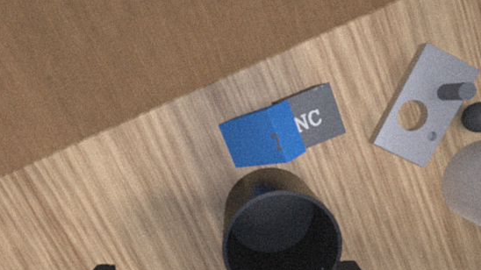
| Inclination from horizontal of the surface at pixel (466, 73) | 0 deg |
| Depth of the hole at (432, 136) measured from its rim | 0.7 centimetres |
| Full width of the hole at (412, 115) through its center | 2.8 centimetres |
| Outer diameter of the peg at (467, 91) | 1.5 centimetres |
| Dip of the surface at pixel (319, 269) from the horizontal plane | 90 deg |
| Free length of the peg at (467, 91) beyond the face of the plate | 2.9 centimetres |
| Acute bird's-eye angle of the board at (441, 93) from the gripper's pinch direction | 64 deg |
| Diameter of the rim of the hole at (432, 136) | 0.9 centimetres |
